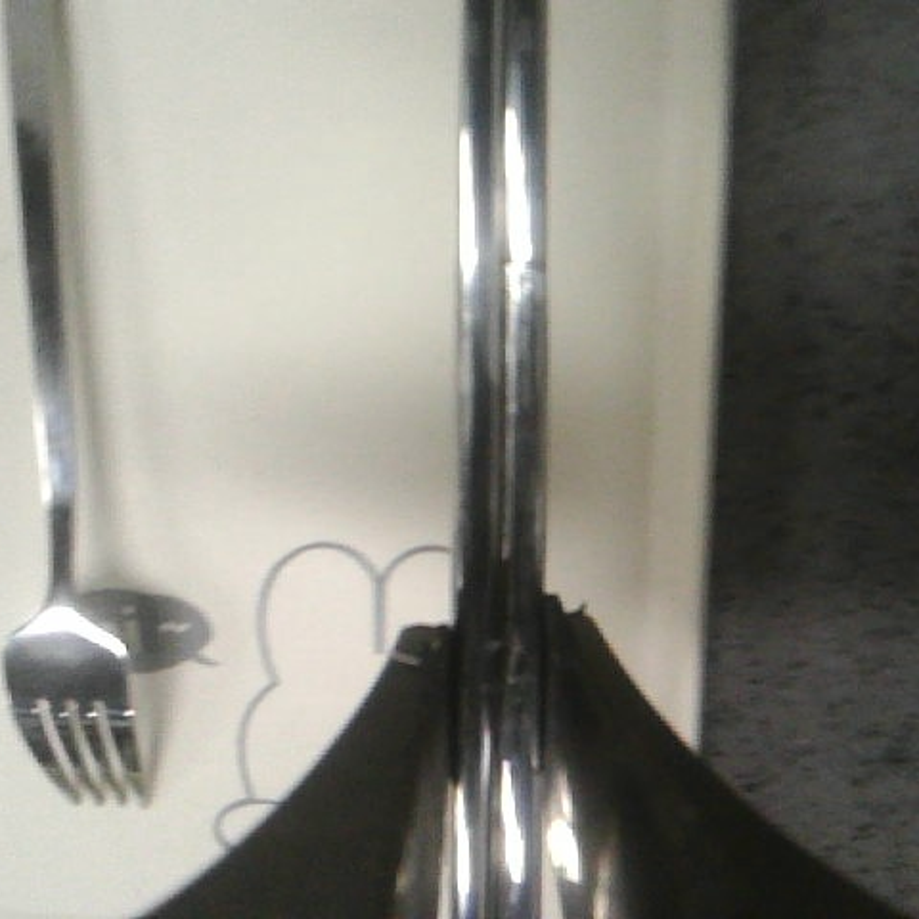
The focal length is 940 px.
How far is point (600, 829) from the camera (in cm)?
7.6
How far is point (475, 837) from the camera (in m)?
0.11
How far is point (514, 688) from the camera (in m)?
0.12
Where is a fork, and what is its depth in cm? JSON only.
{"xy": [66, 665], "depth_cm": 19.5}
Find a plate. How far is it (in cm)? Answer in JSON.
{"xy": [263, 148], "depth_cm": 17.7}
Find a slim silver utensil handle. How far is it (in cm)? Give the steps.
Location: (500, 540)
Opposite edges: (459, 459), (541, 459)
Span in the image = 541 - 459 = 82 px
Actual span ≈ 1.0 cm
Depth = focal length · actual span / span in the image = 940 · 1.0 / 82 = 11.5 cm
